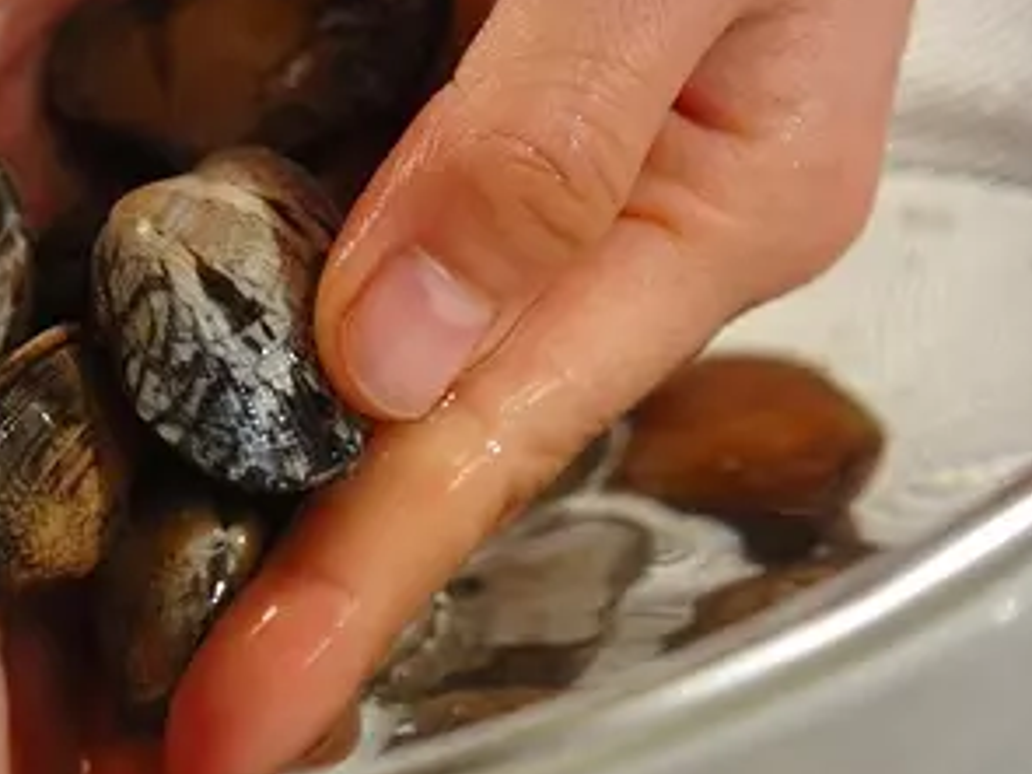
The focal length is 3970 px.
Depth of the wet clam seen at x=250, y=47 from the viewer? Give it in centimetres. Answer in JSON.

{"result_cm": 38.7}

